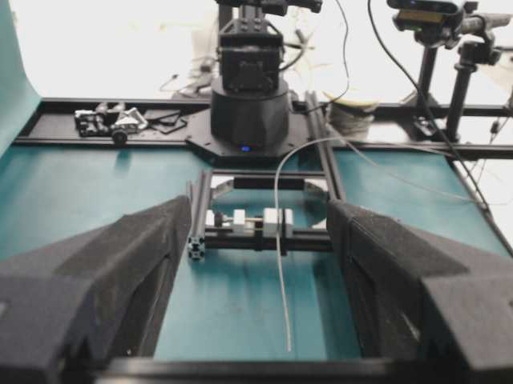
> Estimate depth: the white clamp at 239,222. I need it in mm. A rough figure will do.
Roughly 544 mm
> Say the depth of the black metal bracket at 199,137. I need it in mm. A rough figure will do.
Roughly 787 mm
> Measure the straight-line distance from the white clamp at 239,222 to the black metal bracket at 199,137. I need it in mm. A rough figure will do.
Roughly 277 mm
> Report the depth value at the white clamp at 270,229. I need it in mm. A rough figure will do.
Roughly 544 mm
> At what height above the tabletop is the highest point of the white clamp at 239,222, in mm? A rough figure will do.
Roughly 54 mm
